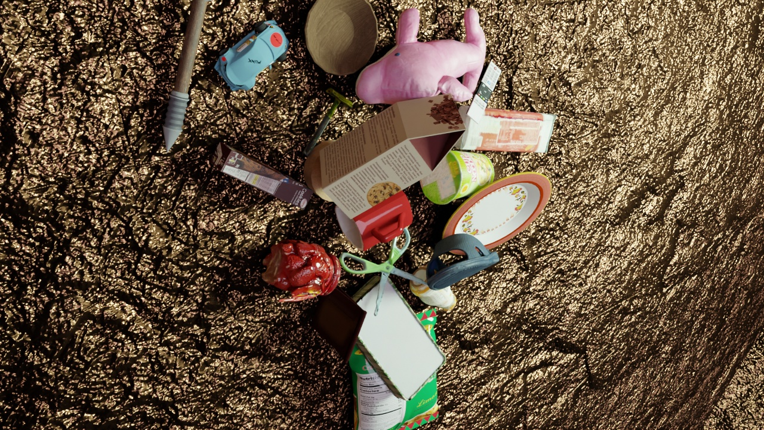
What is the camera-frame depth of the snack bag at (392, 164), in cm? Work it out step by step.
Opposite edges: (321, 190), (457, 109)
Real size across the view ≈ 22.3 cm
Size in pixels = √((457 − 321)² + (190 − 109)²) = 158 px
Focal length ≈ 550 px
Distance = focal length × real size ÷ size in pixels = 550 × 22.3 ÷ 158 = 77.6 cm
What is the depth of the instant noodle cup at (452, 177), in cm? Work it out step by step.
Opposite edges: (425, 195), (486, 156)
Real size across the view ≈ 12.9 cm
Size in pixels = √((486 − 425)² + (195 − 156)²) = 72 px
Distance = focal length × real size ÷ size in pixels = 550 × 12.9 ÷ 72 = 98.5 cm
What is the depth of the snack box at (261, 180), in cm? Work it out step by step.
Opposite edges: (214, 153), (308, 201)
Real size across the view ≈ 15.2 cm
Size in pixels = √((308 − 214)² + (201 − 153)²) = 106 px
Distance = focal length × real size ÷ size in pixels = 550 × 15.2 ÷ 106 = 78.9 cm
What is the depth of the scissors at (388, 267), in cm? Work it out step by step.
Opposite edges: (341, 265), (410, 237)
Real size across the view ≈ 13.0 cm
Size in pixels = √((410 − 341)² + (265 − 237)²) = 74 px
Distance = focal length × real size ÷ size in pixels = 550 × 13.0 ÷ 74 = 96.6 cm
